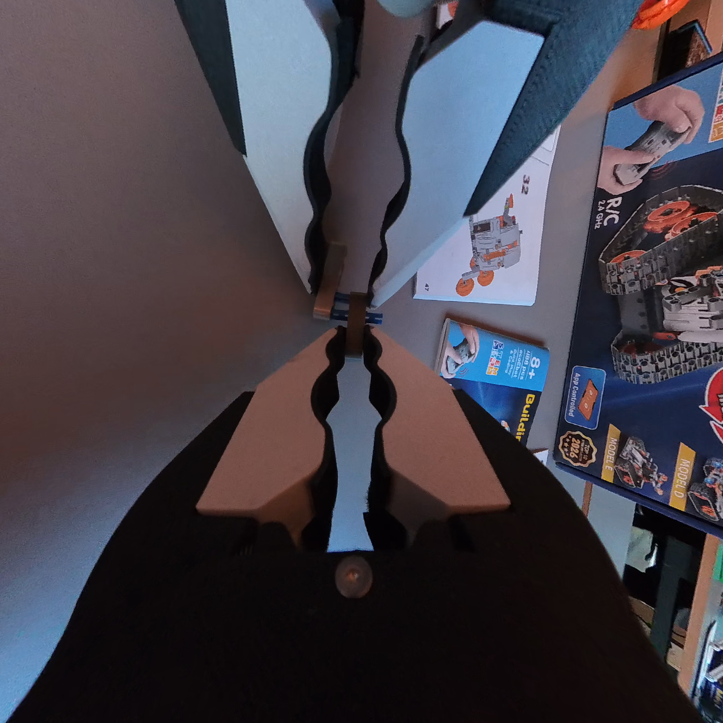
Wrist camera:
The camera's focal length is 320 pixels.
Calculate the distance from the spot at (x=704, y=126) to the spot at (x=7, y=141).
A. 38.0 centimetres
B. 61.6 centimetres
A
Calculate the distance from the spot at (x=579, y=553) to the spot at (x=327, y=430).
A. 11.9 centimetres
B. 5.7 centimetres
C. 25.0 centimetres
B
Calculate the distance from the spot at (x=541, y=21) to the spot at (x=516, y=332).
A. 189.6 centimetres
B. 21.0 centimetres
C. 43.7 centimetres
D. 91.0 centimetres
B
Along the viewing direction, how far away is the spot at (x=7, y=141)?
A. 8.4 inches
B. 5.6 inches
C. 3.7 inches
C
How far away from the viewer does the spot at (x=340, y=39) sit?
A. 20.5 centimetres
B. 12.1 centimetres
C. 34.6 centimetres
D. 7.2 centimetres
D
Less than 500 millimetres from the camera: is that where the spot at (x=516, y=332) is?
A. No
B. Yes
B
